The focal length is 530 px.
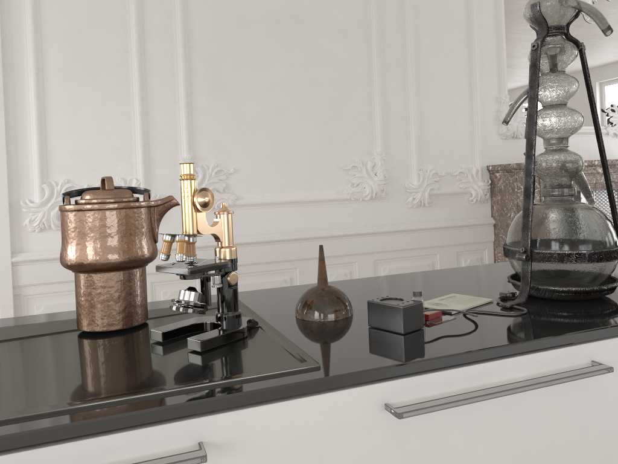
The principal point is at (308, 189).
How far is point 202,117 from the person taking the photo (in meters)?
3.55

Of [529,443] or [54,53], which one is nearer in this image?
[529,443]

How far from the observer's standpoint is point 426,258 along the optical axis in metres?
4.14

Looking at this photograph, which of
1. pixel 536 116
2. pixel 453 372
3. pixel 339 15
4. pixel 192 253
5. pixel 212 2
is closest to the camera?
pixel 453 372

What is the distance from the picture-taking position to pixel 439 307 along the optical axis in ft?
3.31

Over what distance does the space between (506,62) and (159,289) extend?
326 cm

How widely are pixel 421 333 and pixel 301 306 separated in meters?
0.24

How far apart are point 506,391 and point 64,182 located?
10.1 ft

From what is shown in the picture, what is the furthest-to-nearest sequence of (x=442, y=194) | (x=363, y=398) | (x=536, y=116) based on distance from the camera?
(x=442, y=194) > (x=536, y=116) > (x=363, y=398)

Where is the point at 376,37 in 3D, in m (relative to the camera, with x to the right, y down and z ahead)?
(0.51, -1.13, 3.98)

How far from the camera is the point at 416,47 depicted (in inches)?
163

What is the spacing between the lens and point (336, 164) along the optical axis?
3886mm

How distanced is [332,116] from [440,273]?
8.51ft

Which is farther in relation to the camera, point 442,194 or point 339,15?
point 442,194

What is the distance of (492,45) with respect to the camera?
4.39 metres

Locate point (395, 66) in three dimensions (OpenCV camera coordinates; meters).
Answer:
(0.66, -0.94, 4.07)

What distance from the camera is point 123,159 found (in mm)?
3371

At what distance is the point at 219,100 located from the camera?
359 centimetres

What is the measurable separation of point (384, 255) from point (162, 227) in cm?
163

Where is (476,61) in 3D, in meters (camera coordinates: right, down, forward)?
(1.35, -1.03, 4.29)

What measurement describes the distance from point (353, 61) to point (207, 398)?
11.7 ft

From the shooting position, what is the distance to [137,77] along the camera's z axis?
3376 mm

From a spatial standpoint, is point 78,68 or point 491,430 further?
point 78,68
